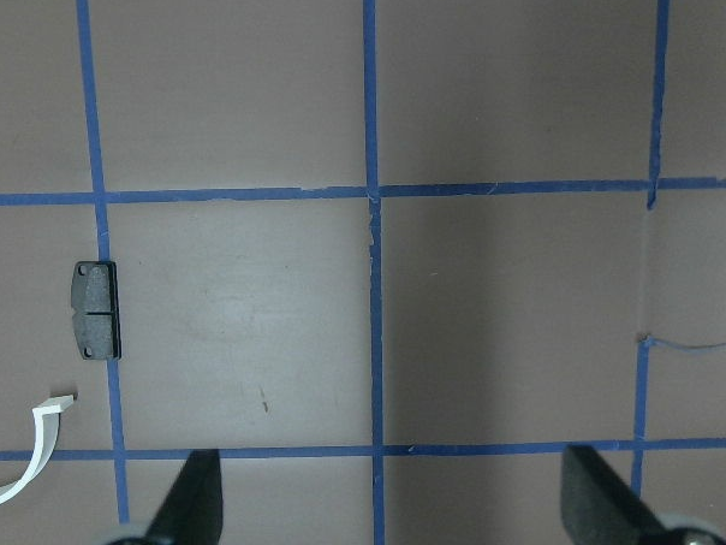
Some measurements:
The gap from the gripper tips to the block is around 0.408 metres.
